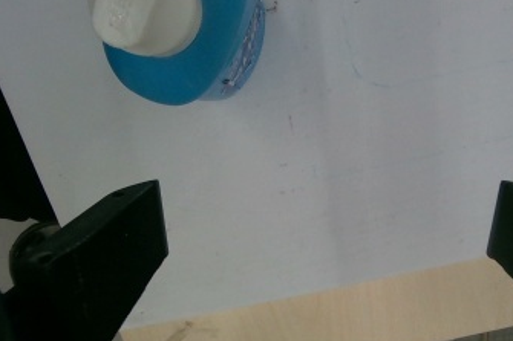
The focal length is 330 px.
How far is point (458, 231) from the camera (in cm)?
34.4
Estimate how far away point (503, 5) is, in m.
0.29
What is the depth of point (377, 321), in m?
0.39
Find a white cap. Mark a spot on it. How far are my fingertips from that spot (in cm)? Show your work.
Where the fingertips would meet: pixel (321, 191), depth ≈ 11.2 cm
White cap: pixel (146, 19), depth ≈ 9.6 cm
Ahead = object depth - fingertip depth = 9.6 - 11.2 = -1.6 cm
Right of the fingertips ≈ -5.2 cm
Down from the fingertips ≈ -5.1 cm
Total distance = √(ahead² + right² + down²) = √((-1.6)² + (-5.2)² + (-5.1)²) = 7.5 cm
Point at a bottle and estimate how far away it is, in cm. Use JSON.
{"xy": [181, 35], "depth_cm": 10.8}
